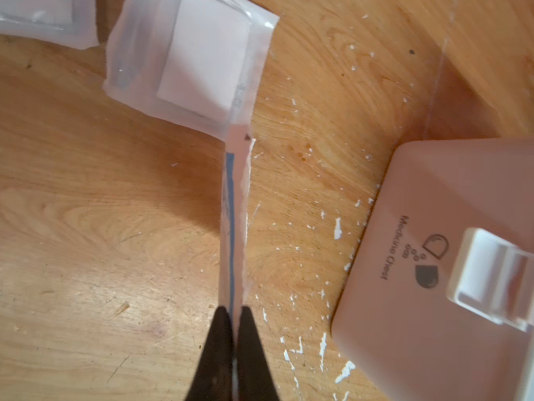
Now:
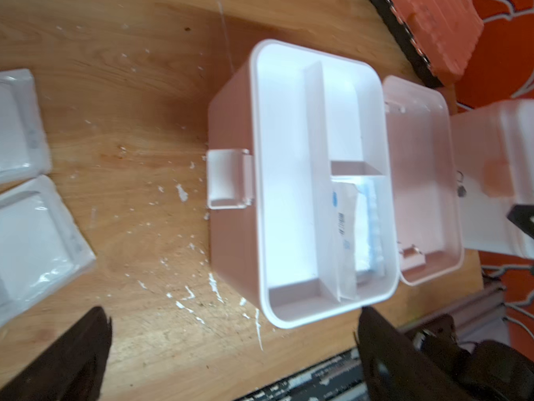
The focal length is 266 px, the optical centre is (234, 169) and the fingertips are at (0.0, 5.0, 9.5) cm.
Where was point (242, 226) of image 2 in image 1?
[483, 344]
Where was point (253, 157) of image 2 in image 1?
out of view
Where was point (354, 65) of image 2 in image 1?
out of view
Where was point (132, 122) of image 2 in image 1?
[329, 125]
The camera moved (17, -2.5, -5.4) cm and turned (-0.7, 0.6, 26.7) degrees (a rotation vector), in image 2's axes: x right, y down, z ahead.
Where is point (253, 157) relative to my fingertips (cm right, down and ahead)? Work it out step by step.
Match in image 1: out of view, so can't triangulate
Depth ~ 20.6 cm
Right of the camera = (x - centre x) * depth / focal length = (253 - 234) * 20.6 / 266 = 1.5 cm
Down from the camera = (y - centre y) * depth / focal length = (157 - 169) * 20.6 / 266 = -0.9 cm
From the fingertips = (right, down, depth) - fingertips = (1.5, -0.9, 20.6) - (0.0, 5.0, 9.5) = (1.5, -5.9, 11.1) cm
Between the fingers? no
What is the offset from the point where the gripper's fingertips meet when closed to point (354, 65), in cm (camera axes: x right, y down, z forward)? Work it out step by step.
Match in image 1: out of view, so can't triangulate
Depth ~ 26.5 cm
Right of the camera ~ 11.9 cm
Down from the camera ~ -9.7 cm
From the fingertips = (right, down, depth) - fingertips = (11.9, -9.7, 26.5) - (0.0, 5.0, 9.5) = (11.9, -14.7, 17.0) cm
Between the fingers? no
